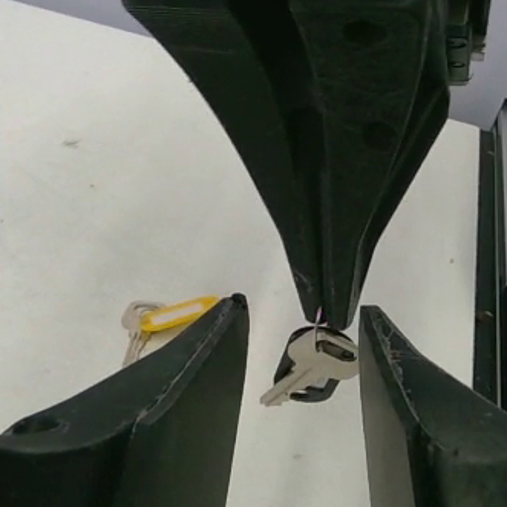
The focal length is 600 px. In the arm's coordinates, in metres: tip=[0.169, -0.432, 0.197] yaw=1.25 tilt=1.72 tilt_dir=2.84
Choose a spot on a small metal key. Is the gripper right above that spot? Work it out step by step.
Small metal key: pixel (320, 354)
Spot straight below the gripper: (299, 315)
Error right in the picture: about 0.013 m
Error up in the picture: about 0.018 m (measured in the arm's xy plane; from this camera angle, the point appears below the landing spot)
Picture right, in the arm's axes = (cos(yaw), sin(yaw)) = (cos(1.25), sin(1.25)) = (0.315, 0.949)
Picture up, in the arm's axes = (-sin(yaw), cos(yaw)) = (-0.949, 0.315)
Move = error right * picture right + error up * picture up = 0.013 * (0.315, 0.949) + 0.018 * (-0.949, 0.315) = (-0.013, 0.018) m
Goal = tip + move = (0.169, -0.432) + (-0.013, 0.018) = (0.156, -0.414) m
Length of the move = sqrt((-0.013)^2 + 0.018^2) = 0.022 m
Lined up (within 0.02 m)? 0.022 >= 0.02, so no
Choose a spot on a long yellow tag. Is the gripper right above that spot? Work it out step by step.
Long yellow tag: pixel (178, 314)
Spot straight below the gripper: (299, 315)
Error right in the picture: about -0.049 m
Error up in the picture: about 0.130 m
Picture right, in the arm's axes = (cos(yaw), sin(yaw)) = (cos(1.25), sin(1.25)) = (0.315, 0.949)
Picture up, in the arm's axes = (-sin(yaw), cos(yaw)) = (-0.949, 0.315)
Move = error right * picture right + error up * picture up = -0.049 * (0.315, 0.949) + 0.130 * (-0.949, 0.315) = (-0.139, -0.006) m
Goal = tip + move = (0.169, -0.432) + (-0.139, -0.006) = (0.030, -0.438) m
Length of the move = sqrt((-0.139)^2 + (-0.006)^2) = 0.139 m
Lined up (within 0.02 m)? 0.139 >= 0.02, so no
